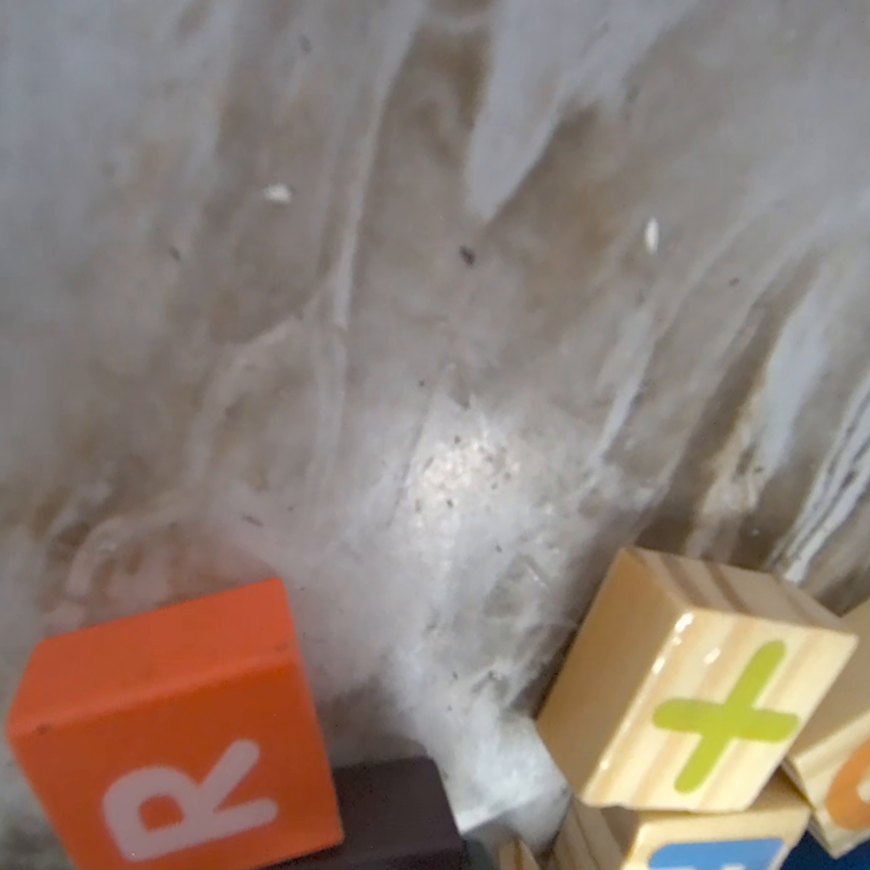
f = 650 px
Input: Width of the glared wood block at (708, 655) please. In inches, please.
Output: 1.3 in
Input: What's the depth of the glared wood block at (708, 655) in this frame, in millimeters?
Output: 78 mm
